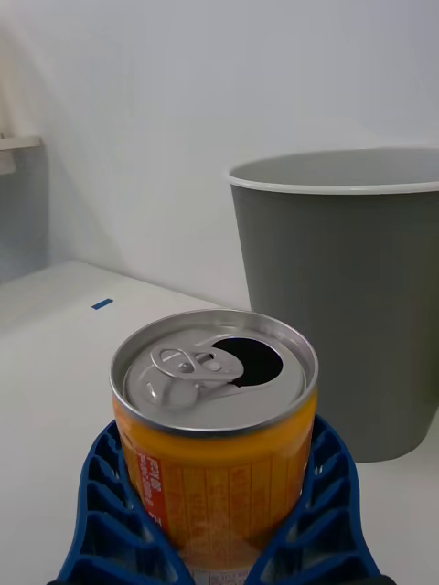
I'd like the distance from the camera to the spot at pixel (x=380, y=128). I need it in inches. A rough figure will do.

13 in.

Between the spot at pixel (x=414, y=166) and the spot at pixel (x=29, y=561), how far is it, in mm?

435 mm.

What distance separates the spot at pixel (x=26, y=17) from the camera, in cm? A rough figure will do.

61 cm.

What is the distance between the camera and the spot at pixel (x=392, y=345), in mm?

236 mm.

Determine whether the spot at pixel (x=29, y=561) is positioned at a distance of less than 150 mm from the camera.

Nope.

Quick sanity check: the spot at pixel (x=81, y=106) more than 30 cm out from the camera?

Yep.

